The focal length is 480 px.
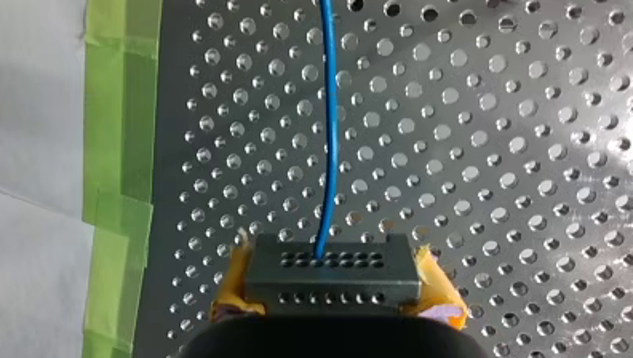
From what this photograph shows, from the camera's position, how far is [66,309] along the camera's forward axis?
13.94 inches

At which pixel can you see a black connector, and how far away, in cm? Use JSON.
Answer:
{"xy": [333, 272], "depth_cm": 11.5}

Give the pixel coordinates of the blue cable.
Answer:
[331,136]

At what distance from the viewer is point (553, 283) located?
0.880 feet

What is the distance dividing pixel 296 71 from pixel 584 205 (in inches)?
6.87

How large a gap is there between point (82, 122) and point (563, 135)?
0.290 meters

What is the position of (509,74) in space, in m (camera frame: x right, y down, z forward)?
(0.101, -0.055, 0.254)

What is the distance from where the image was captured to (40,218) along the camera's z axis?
0.343 metres

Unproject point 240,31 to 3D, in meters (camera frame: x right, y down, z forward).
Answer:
(-0.044, -0.085, 0.283)

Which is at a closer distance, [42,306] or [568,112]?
[568,112]

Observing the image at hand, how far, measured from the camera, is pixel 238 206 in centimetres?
30.4

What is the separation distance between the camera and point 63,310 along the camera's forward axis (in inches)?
13.98

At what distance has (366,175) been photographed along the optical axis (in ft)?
0.923

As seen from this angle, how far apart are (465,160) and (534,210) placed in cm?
4.6

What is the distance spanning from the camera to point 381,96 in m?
0.271

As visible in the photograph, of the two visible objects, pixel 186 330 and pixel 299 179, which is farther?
pixel 186 330

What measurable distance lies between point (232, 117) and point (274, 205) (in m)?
0.059

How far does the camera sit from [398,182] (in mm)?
278
